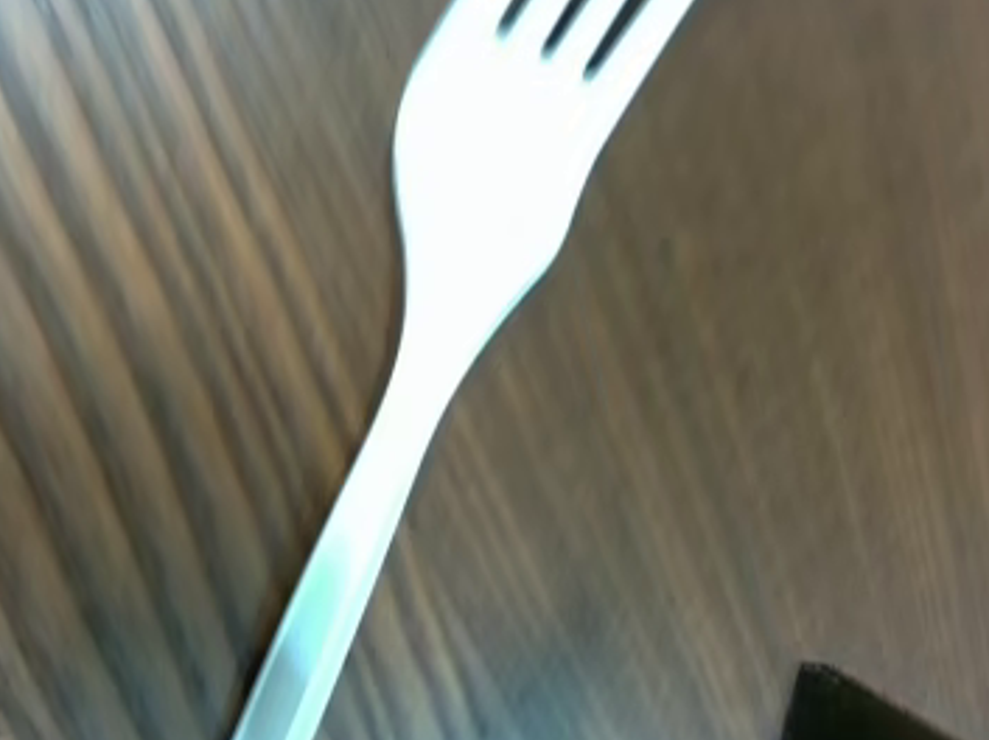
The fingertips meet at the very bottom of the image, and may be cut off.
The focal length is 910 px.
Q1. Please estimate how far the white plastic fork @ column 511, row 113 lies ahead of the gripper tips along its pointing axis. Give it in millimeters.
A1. ~49 millimeters

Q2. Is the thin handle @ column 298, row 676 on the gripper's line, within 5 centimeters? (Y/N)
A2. Y

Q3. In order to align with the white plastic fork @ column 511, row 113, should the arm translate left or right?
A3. Right

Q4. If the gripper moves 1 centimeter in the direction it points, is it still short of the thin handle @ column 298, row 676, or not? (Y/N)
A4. Y

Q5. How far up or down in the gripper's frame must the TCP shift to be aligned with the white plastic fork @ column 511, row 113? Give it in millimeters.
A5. 52 millimeters up

